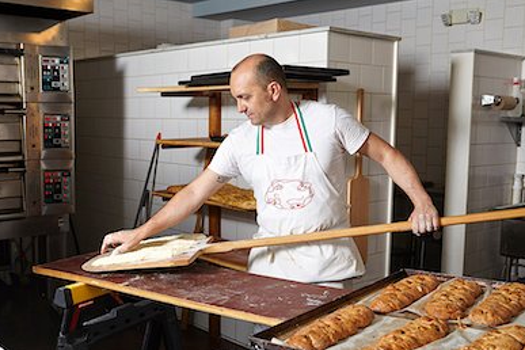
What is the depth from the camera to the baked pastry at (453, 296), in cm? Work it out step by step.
Edges: (423, 312), (483, 286)
Physical size across the view ~ 19.9 cm
Size in the image = sqrt((483 - 423)**2 + (312 - 286)**2) = 65 px
Focal length ~ 650 px
Depth = focal length * physical size / size in the image = 650 * 19.9 / 65 = 199.0 cm
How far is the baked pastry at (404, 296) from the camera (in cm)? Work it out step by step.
Edges: (369, 308), (437, 278)
Physical size across the view ~ 23.4 cm
Size in the image = sqrt((437 - 369)**2 + (308 - 278)**2) = 74 px
Depth = focal length * physical size / size in the image = 650 * 23.4 / 74 = 205.5 cm
